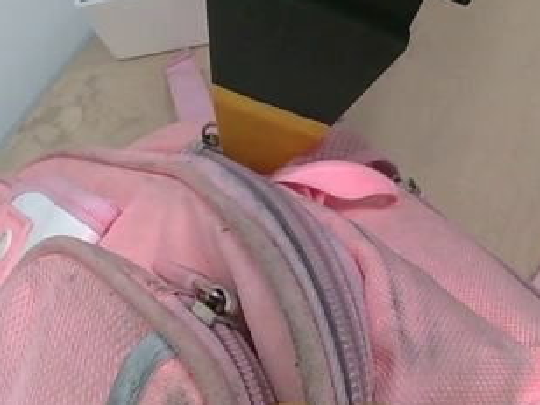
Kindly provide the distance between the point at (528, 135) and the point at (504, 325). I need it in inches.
9.5in

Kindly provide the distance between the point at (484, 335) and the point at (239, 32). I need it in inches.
4.3in

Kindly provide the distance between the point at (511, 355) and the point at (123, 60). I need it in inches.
21.7in

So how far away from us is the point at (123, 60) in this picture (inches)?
24.2in

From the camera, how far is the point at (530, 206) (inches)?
12.3in

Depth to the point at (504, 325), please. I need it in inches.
4.9in

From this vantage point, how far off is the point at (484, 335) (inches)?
4.6in

